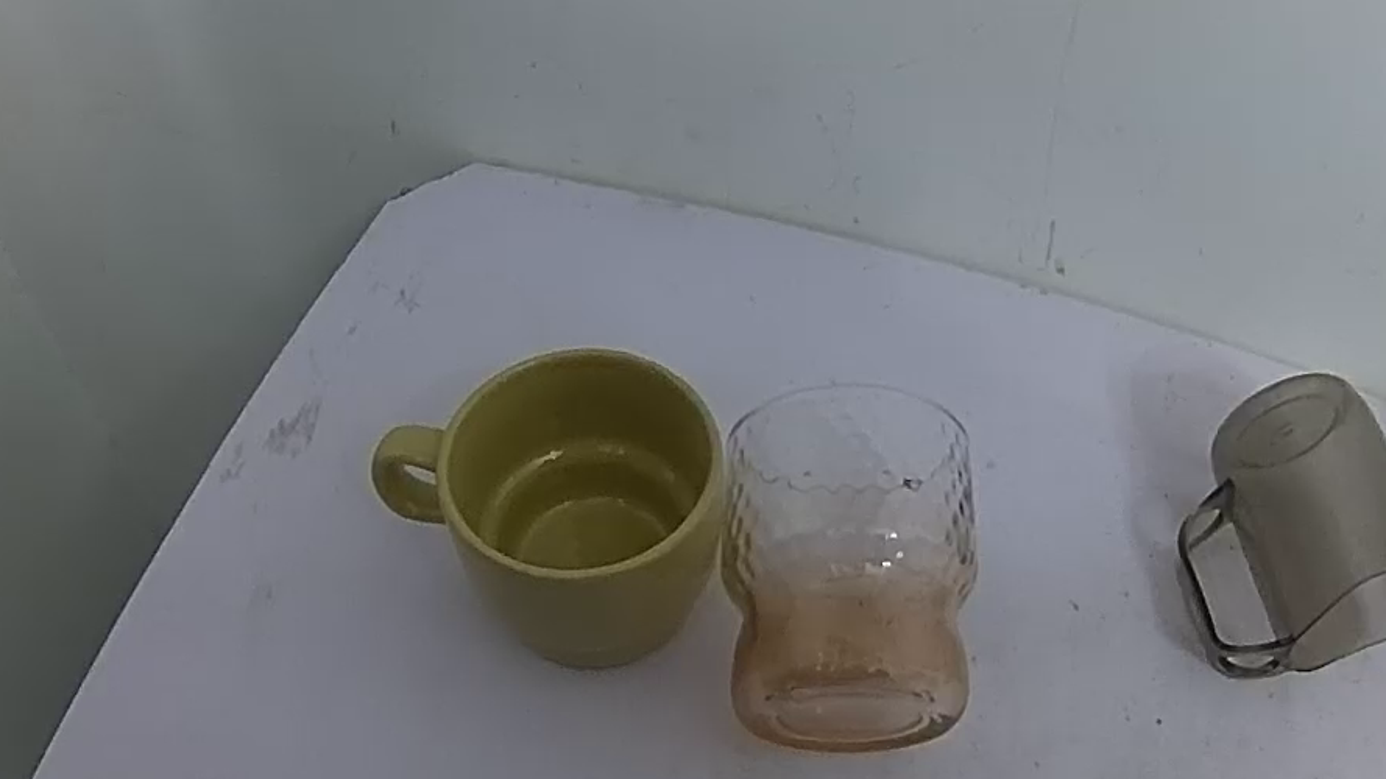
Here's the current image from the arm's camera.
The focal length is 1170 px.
(1) How wide is the yellow mug seen at column 571, row 483, so I know how far to open the claw? In cm, please.
Solution: 10.1
(2) I'd like the distance from the camera to the yellow mug seen at column 571, row 483. In cm, please.
Solution: 41.6
